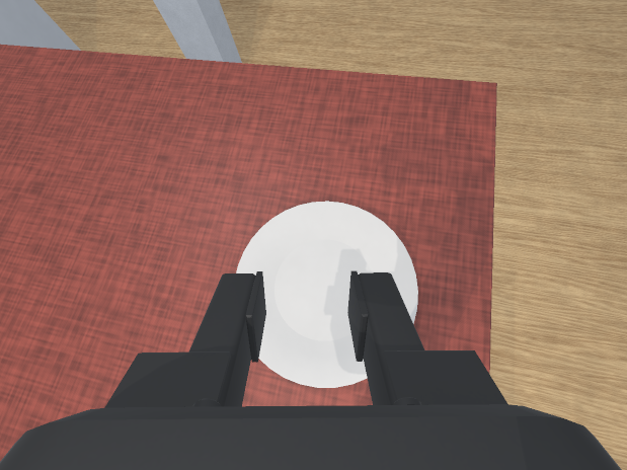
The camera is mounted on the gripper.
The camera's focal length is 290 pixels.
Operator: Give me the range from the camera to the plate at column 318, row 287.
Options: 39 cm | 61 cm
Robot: 39 cm
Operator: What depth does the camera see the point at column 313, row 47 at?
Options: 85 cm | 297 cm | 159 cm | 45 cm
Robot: 159 cm
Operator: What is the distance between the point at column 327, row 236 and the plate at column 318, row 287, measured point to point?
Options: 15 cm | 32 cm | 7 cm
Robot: 7 cm
